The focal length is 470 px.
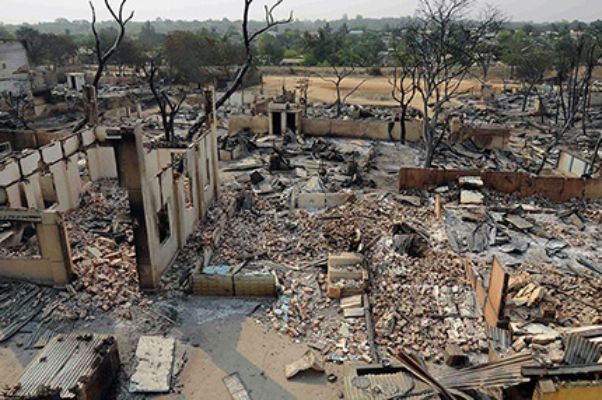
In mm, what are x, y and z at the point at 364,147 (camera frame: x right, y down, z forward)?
(3678, -3033, 26654)

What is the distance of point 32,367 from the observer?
29.3ft

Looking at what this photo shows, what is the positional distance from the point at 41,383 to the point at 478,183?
14583 millimetres

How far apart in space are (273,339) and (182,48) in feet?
140

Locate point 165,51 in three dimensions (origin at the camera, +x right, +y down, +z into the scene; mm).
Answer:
(-14092, -15632, 48849)

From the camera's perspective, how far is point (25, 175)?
43.4 feet

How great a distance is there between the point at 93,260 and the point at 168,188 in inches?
117

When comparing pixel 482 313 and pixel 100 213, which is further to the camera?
pixel 100 213

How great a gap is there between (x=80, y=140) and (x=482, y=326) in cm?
1443

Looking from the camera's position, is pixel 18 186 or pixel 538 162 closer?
pixel 18 186

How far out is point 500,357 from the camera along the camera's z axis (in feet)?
27.0

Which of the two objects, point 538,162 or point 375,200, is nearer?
point 375,200

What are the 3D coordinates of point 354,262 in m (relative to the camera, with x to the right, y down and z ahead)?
(1.42, 1.62, 12.23)

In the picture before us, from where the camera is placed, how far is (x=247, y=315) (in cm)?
1109

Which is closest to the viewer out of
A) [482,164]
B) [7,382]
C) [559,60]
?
[7,382]

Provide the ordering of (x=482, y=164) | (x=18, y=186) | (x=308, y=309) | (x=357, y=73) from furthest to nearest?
(x=357, y=73) > (x=482, y=164) > (x=18, y=186) > (x=308, y=309)

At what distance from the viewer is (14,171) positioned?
12656mm

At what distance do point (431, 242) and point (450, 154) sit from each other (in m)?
13.1

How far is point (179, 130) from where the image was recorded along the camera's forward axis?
2948cm

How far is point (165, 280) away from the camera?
12.2 meters

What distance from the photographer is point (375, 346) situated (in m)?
9.74

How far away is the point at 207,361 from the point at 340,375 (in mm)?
2730

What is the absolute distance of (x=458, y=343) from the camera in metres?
9.51
